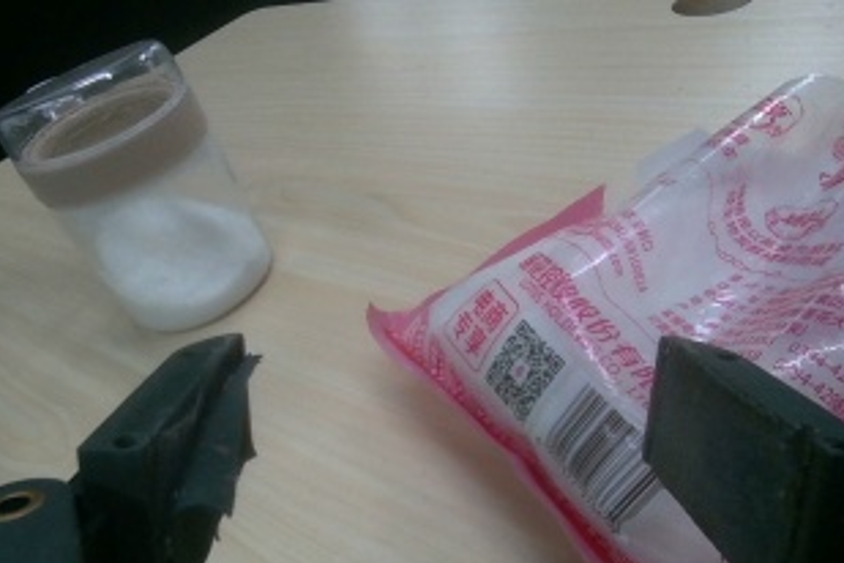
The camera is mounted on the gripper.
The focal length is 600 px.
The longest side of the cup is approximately 12 centimetres.
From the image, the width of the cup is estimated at 7 centimetres.
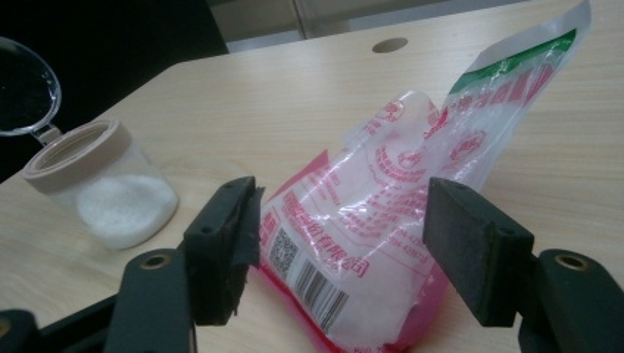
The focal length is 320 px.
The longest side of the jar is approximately 12 centimetres.
